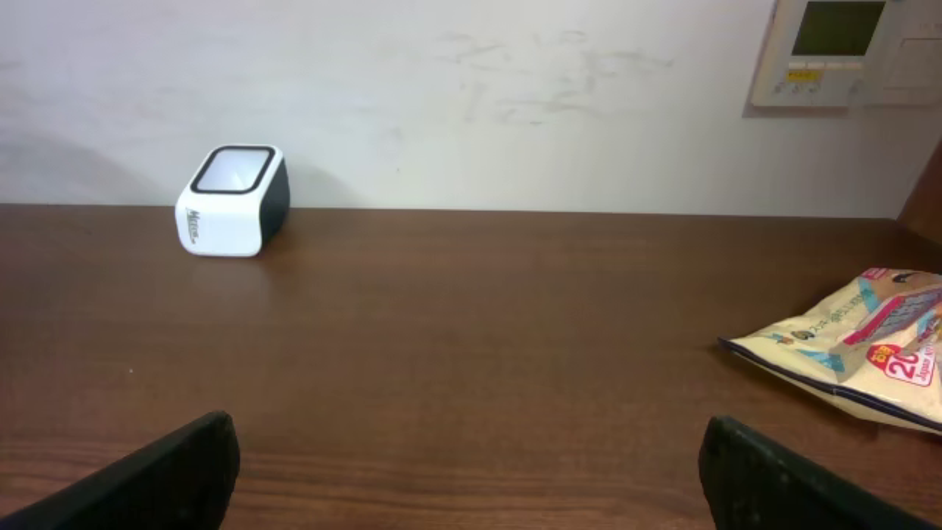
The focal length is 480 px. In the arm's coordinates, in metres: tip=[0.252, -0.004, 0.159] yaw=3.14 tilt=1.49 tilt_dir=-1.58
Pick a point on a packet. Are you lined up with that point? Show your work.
Packet: pixel (861, 342)
Spot straight below the gripper: below the image
Error right in the image ≈ 0.290 m
Error up in the image ≈ 0.211 m
Image right, in the arm's axes = (cos(yaw), sin(yaw)) = (cos(3.14), sin(3.14)) = (-1.000, 0.002)
Image up, in the arm's axes = (-sin(yaw), cos(yaw)) = (-0.002, -1.000)
Move = error right × image right + error up × image up = 0.290 × (-1.000, 0.002) + 0.211 × (-0.002, -1.000) = (-0.290, -0.210) m
Target = tip + move = (0.252, -0.004) + (-0.290, -0.210) = (-0.038, -0.214) m
Length of the move = √((-0.290)² + (-0.210)²) = 0.358 m
Lined up (within 0.02 m)? 0.358 ≥ 0.02, so no
